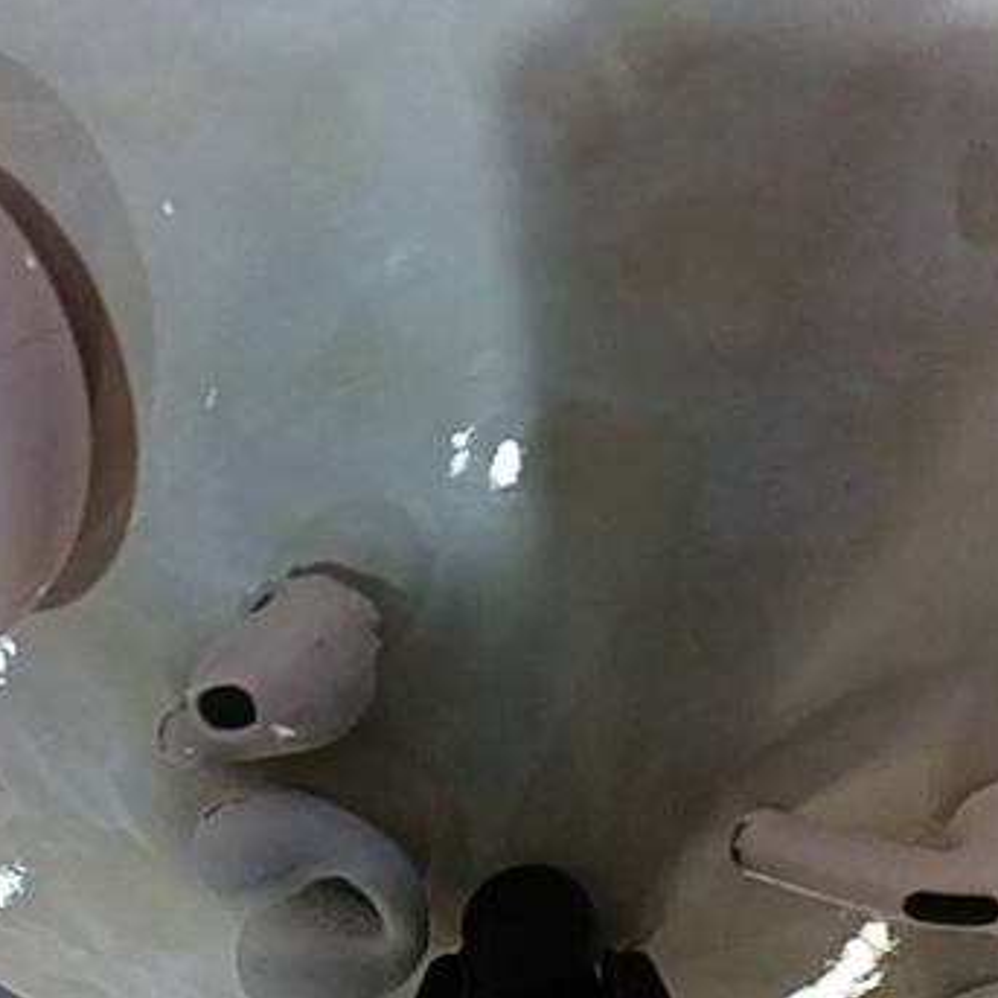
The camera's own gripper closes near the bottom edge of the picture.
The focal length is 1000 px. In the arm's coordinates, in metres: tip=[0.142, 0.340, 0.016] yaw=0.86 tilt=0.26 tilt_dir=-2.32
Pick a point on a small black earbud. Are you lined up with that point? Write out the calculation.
Small black earbud: at (531, 970)
Where the gripper would land: (540, 996)
Error right in the picture ≈ 0.001 m
Error up in the picture ≈ 0.008 m
Picture right, in the arm's axes = (cos(yaw), sin(yaw)) = (cos(0.86), sin(0.86)) = (0.652, 0.758)
Picture up, in the arm's axes = (-sin(yaw), cos(yaw)) = (-0.758, 0.652)
Move = error right × picture right + error up × picture up = 0.001 × (0.652, 0.758) + 0.008 × (-0.758, 0.652) = (-0.005, 0.006) m
New position = tip + move = (0.142, 0.340) + (-0.005, 0.006) = (0.137, 0.346) m
Distance to move = √((-0.005)² + 0.006²) = 0.008 m
Lined up (within 0.02 m)? 0.008 < 0.02, so yes
